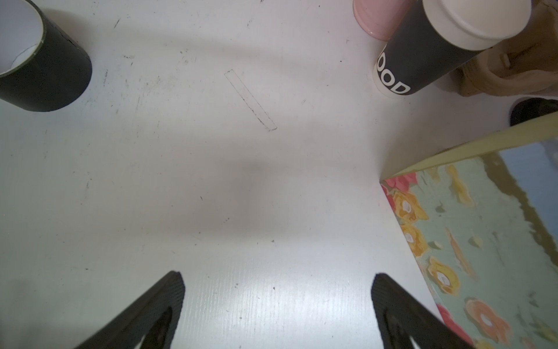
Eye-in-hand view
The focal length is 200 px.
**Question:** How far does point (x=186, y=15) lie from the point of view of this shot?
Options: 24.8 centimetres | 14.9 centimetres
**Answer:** 24.8 centimetres

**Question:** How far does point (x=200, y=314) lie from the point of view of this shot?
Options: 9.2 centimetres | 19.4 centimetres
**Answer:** 19.4 centimetres

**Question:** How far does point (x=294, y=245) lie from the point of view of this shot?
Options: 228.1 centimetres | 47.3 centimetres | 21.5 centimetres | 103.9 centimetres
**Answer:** 21.5 centimetres

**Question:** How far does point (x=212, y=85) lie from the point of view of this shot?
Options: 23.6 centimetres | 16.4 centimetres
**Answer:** 23.6 centimetres

